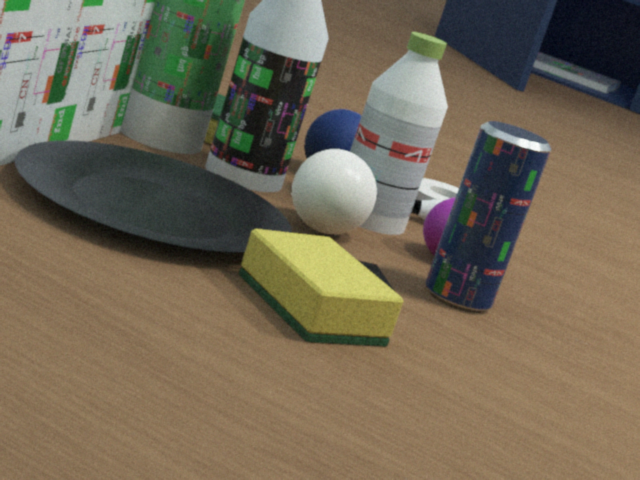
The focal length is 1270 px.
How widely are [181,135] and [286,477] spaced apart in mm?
529

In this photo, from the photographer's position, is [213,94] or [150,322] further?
[213,94]

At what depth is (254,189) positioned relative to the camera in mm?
1056

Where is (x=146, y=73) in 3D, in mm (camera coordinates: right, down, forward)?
(-147, -141, 1073)

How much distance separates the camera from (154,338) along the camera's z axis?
0.71m

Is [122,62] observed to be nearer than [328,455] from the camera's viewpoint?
No

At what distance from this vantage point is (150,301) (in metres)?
0.76

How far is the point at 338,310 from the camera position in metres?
0.78

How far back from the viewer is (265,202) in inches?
38.62

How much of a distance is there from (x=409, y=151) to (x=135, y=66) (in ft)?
0.80

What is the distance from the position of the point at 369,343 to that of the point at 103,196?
235 millimetres

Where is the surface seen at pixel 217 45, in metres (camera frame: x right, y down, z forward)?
(-0.087, -0.164, 1.069)

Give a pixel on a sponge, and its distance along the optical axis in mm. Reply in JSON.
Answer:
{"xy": [320, 289], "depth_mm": 771}

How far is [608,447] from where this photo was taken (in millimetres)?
768

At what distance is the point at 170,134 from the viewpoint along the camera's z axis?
1.08 m

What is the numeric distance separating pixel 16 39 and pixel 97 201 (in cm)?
12.4

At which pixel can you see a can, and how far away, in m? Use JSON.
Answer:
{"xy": [487, 216], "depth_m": 0.901}

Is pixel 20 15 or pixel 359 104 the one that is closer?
pixel 20 15

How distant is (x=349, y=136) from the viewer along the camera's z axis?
1.12 m
